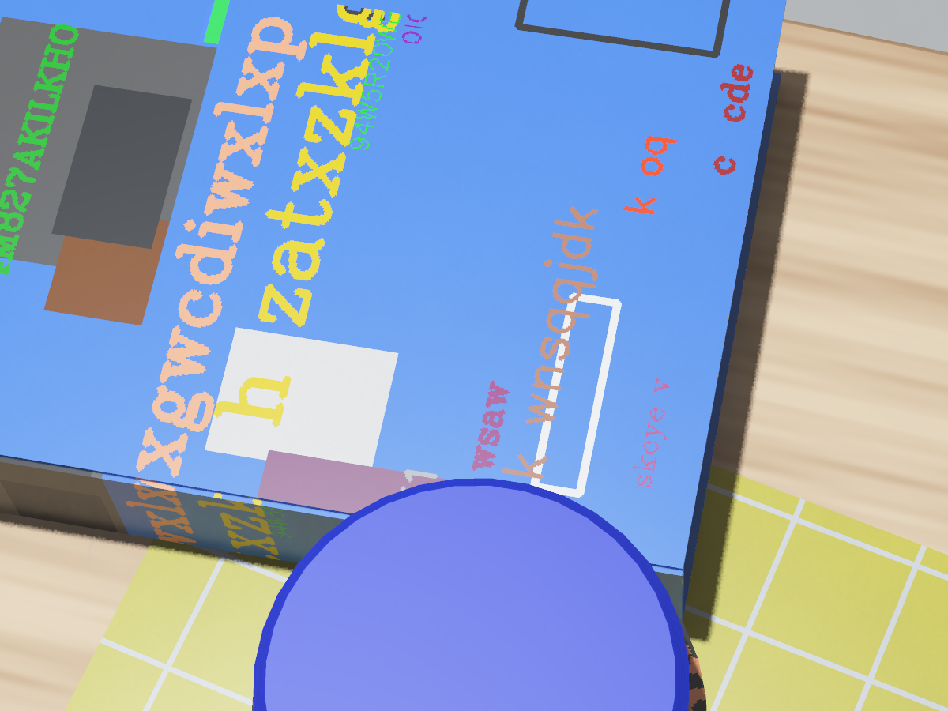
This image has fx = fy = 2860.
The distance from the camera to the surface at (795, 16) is 51.1 inches.
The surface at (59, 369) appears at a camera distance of 20.7 inches.
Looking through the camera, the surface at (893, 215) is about 22.1 inches away.
